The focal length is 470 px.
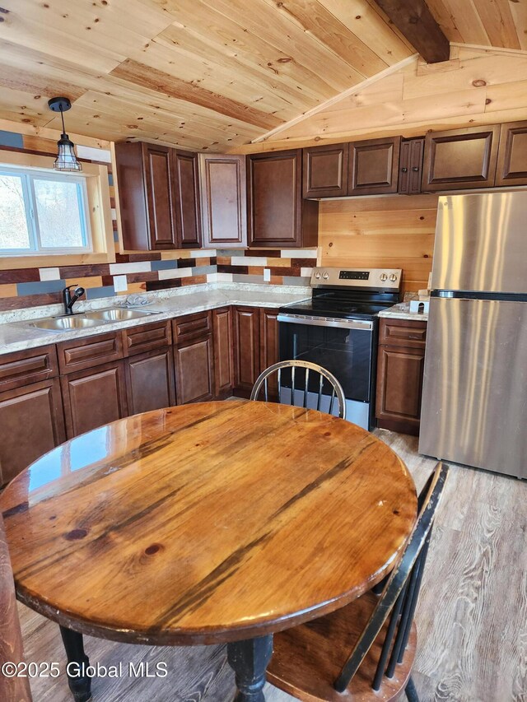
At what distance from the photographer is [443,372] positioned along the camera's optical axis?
9.35 ft

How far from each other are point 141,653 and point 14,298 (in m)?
2.18

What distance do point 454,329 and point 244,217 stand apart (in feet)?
6.48

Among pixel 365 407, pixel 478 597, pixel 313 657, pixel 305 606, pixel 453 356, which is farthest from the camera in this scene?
pixel 365 407

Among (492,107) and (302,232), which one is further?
(302,232)

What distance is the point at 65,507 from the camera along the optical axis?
1.14m

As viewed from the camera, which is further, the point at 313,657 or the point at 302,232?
the point at 302,232

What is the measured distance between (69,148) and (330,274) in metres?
2.15

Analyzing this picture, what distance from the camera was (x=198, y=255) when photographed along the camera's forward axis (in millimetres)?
4348

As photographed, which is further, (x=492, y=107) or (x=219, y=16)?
(x=492, y=107)

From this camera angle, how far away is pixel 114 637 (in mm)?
808

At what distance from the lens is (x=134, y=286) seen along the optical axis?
3.74 metres

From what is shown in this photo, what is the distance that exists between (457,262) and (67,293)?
247 centimetres

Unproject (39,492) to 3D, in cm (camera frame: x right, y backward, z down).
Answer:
(-58, -121, 37)

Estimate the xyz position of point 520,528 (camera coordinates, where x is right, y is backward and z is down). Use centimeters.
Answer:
(127, -230, 87)

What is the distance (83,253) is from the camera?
3303 millimetres

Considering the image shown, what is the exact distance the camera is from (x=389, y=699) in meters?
1.00

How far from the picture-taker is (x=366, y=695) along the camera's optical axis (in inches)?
39.4

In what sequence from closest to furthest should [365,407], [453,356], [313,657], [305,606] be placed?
1. [305,606]
2. [313,657]
3. [453,356]
4. [365,407]

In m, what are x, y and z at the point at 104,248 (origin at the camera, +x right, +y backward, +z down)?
(-1.17, -3.44, -0.76)

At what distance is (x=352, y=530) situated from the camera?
1.06 m

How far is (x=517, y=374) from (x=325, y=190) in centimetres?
189

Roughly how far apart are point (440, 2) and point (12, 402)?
3.08 metres
